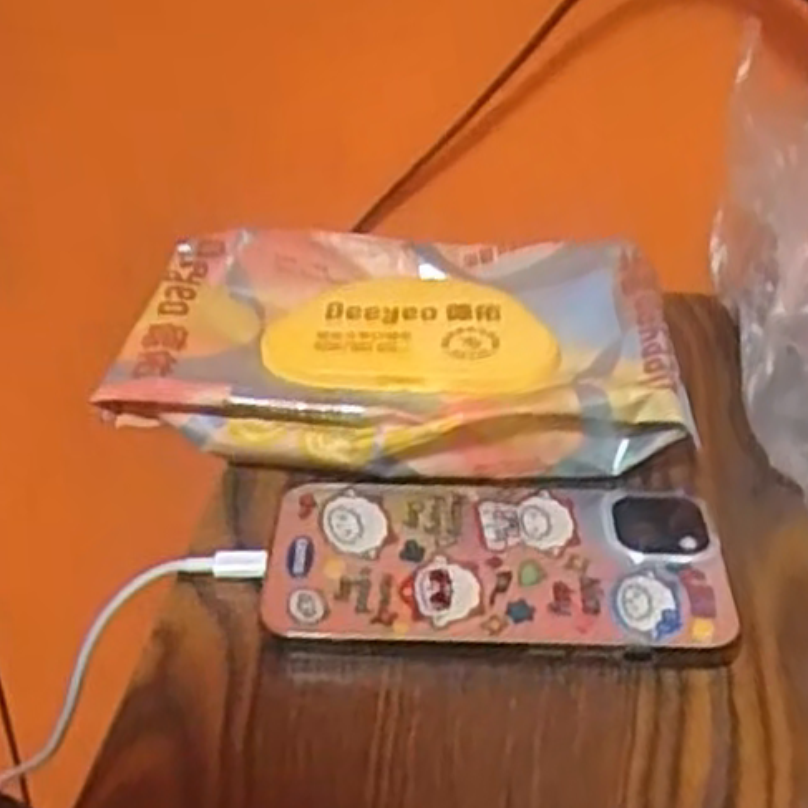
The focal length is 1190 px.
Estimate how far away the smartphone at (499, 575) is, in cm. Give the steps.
Edges: (267, 560), (726, 572)
Actual size across the line of sight ≈ 15.3 cm
Apparent size = √((726 − 267)² + (572 − 560)²) = 459 px
Distance = focal length × actual size / apparent size = 1190 × 15.3 / 459 = 39.7 cm
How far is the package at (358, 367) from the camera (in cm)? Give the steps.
Edges: (92, 394), (691, 416)
Actual size across the line of sight ≈ 23.8 cm
Apparent size = √((691 − 92)² + (416 − 394)²) = 599 px
Distance = focal length × actual size / apparent size = 1190 × 23.8 / 599 = 47.3 cm
